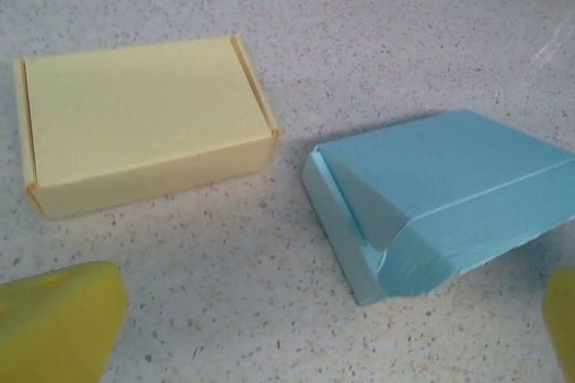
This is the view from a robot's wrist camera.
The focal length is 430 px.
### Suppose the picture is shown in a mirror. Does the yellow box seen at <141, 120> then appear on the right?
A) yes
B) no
A

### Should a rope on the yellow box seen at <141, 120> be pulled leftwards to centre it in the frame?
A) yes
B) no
B

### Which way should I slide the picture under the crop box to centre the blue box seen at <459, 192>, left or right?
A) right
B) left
B

